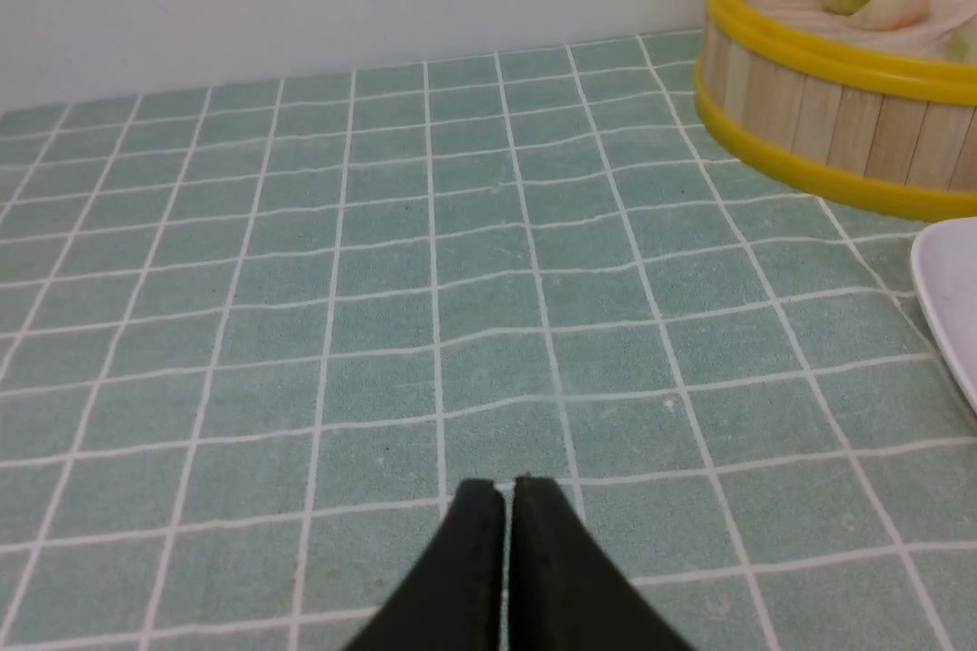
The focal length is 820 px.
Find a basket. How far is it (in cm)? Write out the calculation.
Location: (922, 138)
Edge pixels: (863, 207), (896, 55)
Apparent size = sqrt((896 - 863)^2 + (207 - 55)^2) = 156 px
Real size: about 6.9 cm
Depth = focal length * real size / apparent size = 820 * 6.9 / 156 = 36.3 cm
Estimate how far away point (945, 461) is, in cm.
27.6
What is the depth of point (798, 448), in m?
0.29
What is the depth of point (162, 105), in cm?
53.2
